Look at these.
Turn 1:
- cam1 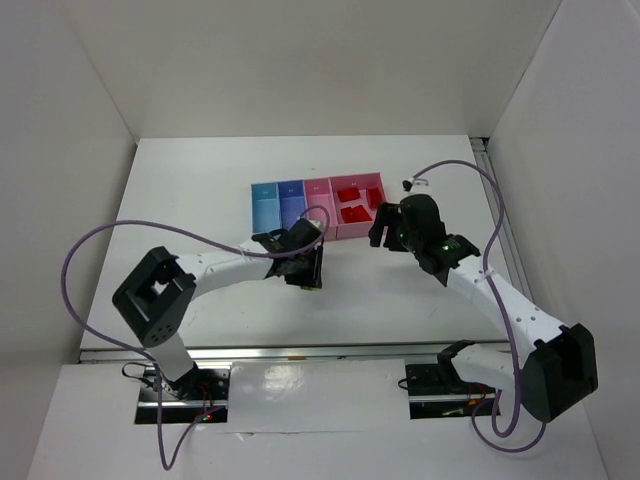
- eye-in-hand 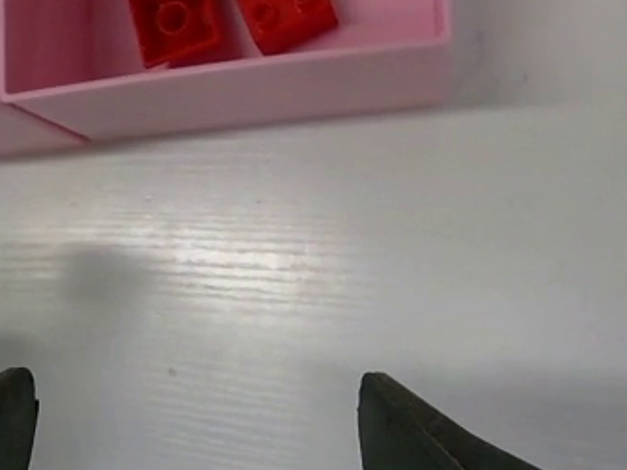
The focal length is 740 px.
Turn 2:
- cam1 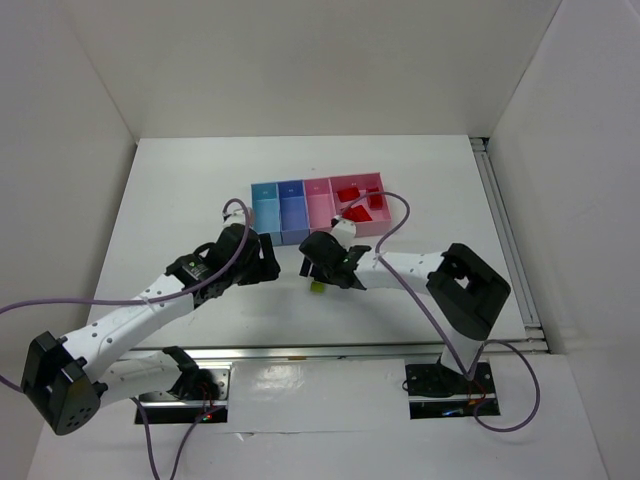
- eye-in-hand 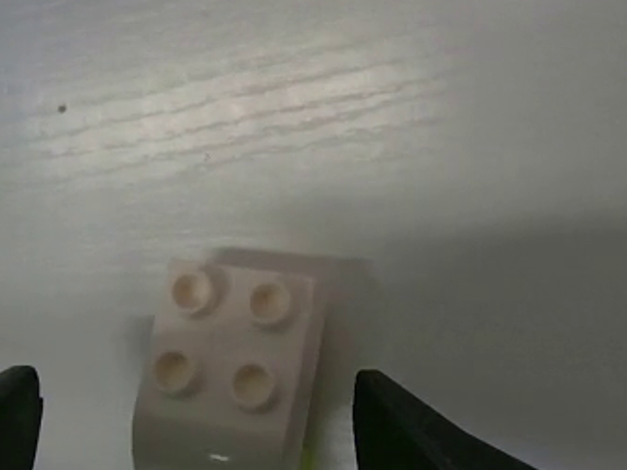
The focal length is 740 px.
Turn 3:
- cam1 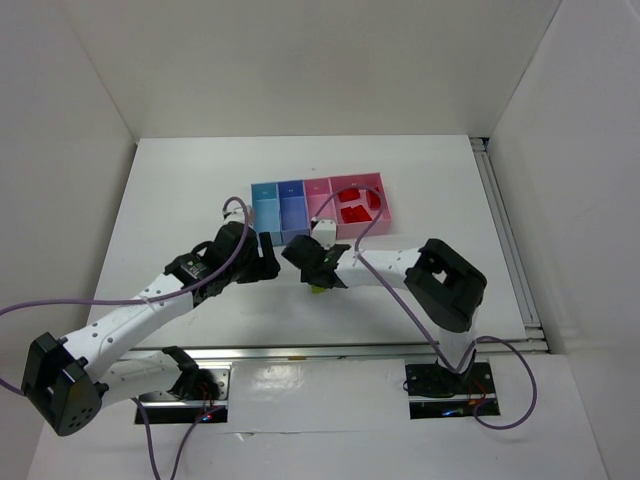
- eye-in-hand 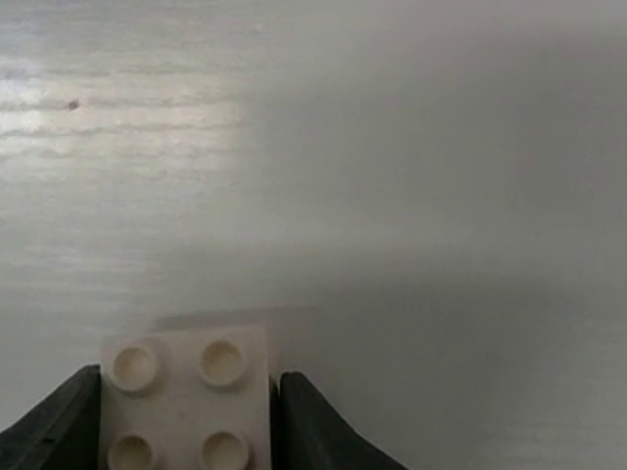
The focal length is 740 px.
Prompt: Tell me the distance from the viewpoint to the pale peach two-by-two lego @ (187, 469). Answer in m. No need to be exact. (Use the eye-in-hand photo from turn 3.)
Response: 0.12 m

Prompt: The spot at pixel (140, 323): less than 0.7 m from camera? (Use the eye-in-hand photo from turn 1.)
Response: yes

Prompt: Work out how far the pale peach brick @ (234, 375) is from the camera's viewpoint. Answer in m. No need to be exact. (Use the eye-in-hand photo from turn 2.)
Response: 0.14 m

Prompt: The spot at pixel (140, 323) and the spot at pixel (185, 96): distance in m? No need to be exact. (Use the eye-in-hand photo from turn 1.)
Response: 0.10 m

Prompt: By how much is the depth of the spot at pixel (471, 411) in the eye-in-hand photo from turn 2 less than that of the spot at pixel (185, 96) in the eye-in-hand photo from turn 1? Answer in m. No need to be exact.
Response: 0.10 m

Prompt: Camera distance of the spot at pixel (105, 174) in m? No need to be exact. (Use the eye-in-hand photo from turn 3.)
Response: 0.15 m

